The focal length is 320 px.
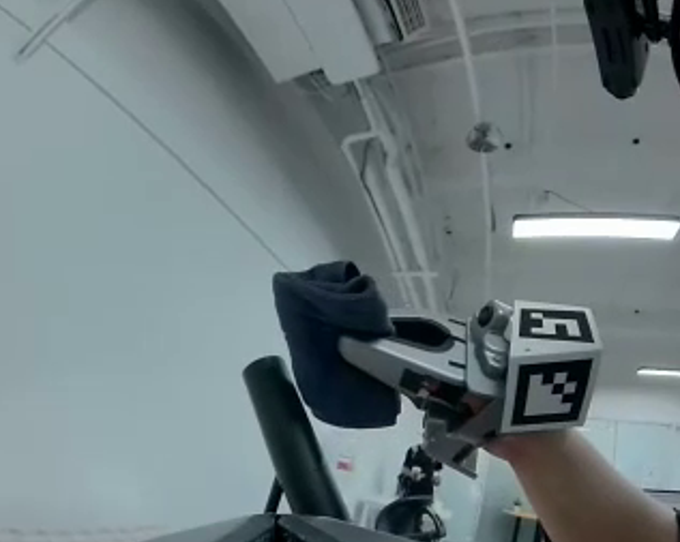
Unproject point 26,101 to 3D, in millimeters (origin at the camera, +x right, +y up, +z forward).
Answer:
(-878, 583, 687)

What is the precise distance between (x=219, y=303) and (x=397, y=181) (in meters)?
1.317

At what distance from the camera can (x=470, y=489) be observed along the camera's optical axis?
422.8 cm

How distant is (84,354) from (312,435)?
90.8 centimetres

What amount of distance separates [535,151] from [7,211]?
3.292m

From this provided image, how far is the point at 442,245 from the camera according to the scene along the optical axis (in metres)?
3.959

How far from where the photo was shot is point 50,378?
0.656 meters

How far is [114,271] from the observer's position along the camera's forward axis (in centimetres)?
92.0

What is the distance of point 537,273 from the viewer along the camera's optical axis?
394.6 centimetres

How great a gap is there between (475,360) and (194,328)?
119.9cm

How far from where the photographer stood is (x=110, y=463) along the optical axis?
0.755 meters

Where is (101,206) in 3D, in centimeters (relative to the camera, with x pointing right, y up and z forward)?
(-75.6, 25.1, 90.6)

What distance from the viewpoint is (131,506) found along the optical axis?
0.774m

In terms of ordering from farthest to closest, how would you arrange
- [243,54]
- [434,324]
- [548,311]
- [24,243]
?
[243,54]
[24,243]
[434,324]
[548,311]

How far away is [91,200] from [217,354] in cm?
80.2

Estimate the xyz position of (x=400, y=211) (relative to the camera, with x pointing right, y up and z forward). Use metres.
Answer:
(0.428, 0.431, 2.399)

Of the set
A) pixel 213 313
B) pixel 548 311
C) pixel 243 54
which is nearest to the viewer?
pixel 548 311

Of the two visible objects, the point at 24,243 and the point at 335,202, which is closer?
the point at 24,243

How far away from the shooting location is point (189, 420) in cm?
110.7

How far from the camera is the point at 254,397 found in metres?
0.273

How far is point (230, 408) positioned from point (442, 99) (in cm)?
252.8

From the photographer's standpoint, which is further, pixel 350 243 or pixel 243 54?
pixel 350 243

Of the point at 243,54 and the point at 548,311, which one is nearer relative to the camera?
the point at 548,311
